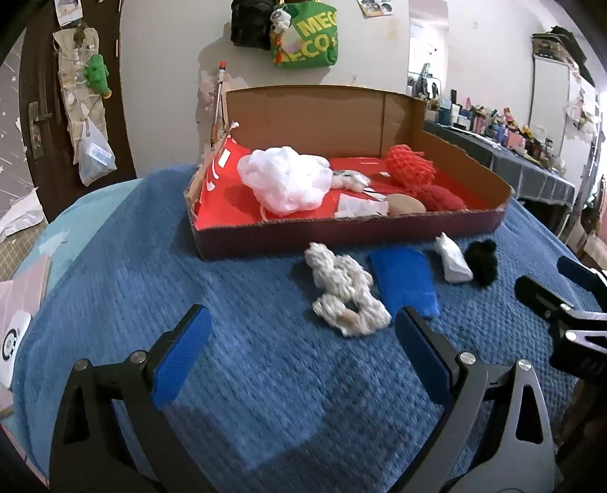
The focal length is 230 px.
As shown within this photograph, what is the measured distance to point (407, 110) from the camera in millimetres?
365

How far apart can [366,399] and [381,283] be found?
9.1 centimetres

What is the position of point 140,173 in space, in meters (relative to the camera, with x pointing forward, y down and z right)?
(1.272, -0.465, -1.097)

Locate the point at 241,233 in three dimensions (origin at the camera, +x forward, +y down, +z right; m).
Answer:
(0.179, -0.007, -0.046)

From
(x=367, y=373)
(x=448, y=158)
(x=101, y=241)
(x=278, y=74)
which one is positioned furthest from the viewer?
(x=278, y=74)

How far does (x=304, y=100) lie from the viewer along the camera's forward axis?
0.345 meters

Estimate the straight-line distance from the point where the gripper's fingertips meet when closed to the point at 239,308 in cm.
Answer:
5.5

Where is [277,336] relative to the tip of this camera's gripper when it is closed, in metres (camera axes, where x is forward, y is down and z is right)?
(0.015, 0.027, -0.015)

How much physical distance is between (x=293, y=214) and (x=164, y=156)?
54.80 inches

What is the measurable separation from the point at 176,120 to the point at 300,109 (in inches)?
45.53

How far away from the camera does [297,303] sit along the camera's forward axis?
16.7 cm

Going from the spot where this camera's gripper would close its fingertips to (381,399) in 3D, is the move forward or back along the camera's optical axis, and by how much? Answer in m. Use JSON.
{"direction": "back", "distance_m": 0.022}

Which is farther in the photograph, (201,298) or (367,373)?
(201,298)

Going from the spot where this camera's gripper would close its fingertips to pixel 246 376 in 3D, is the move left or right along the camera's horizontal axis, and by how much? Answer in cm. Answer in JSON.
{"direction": "left", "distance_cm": 3.3}

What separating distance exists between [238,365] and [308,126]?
37.7 centimetres

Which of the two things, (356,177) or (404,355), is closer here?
(404,355)

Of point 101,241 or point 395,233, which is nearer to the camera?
point 395,233

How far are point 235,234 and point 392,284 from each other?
0.129m

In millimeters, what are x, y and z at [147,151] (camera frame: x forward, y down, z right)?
(1190, -581, -988)

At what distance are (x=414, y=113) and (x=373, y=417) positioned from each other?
0.474 m

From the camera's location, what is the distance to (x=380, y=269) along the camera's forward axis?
18.5cm

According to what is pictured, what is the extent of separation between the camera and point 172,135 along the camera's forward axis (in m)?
1.153

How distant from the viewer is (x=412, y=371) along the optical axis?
12.0cm

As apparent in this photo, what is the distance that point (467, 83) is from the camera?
0.982m

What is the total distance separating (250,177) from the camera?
0.722ft

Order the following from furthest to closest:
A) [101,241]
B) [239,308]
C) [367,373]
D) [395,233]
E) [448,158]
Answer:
[448,158] > [101,241] > [395,233] > [239,308] > [367,373]

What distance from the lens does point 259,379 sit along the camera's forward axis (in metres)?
0.120
